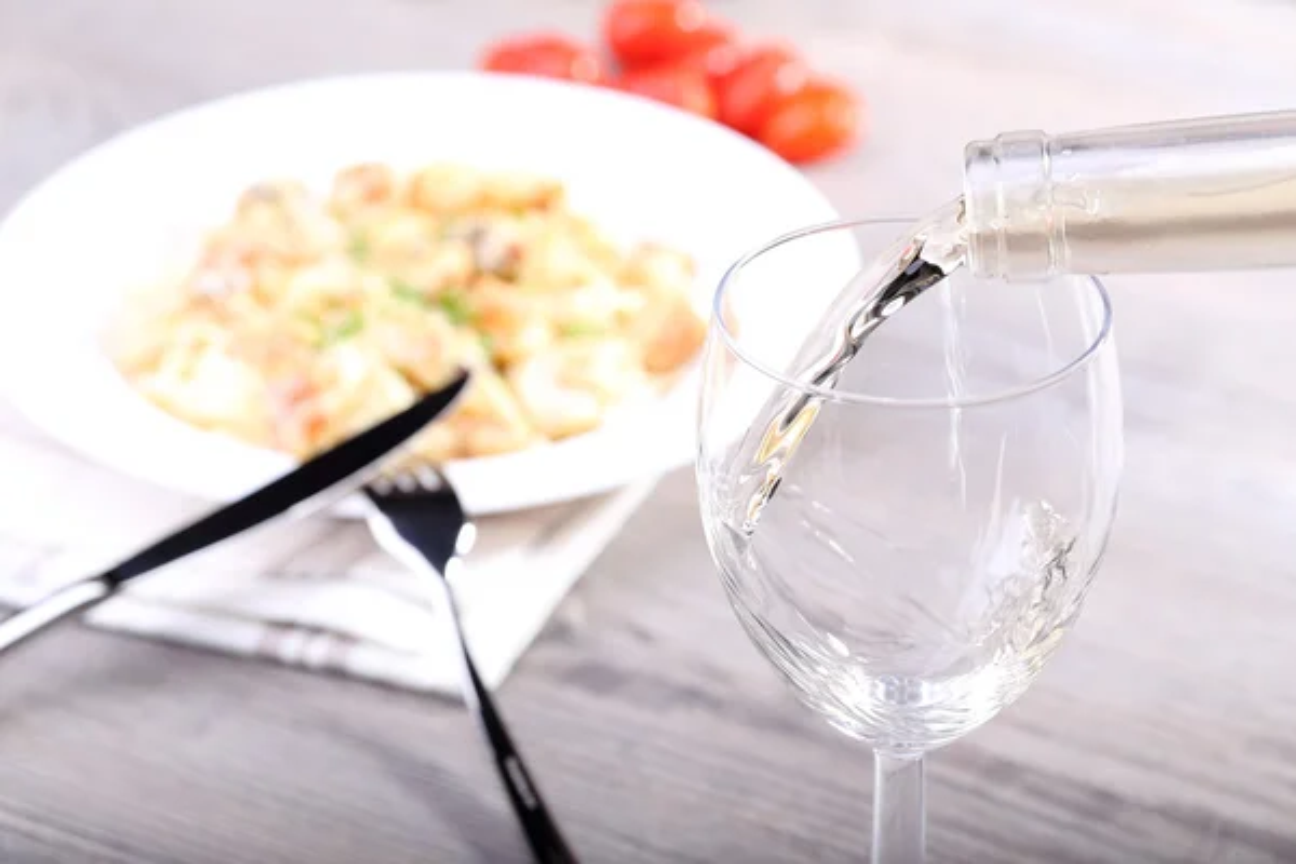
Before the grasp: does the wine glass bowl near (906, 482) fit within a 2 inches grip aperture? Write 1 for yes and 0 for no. 0
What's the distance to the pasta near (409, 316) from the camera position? Approximately 0.658 metres.
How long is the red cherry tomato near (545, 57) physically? Approximately 0.042 metres.
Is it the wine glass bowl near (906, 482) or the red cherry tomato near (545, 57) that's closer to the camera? The wine glass bowl.
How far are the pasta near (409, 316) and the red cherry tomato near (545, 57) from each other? Approximately 0.187 metres.
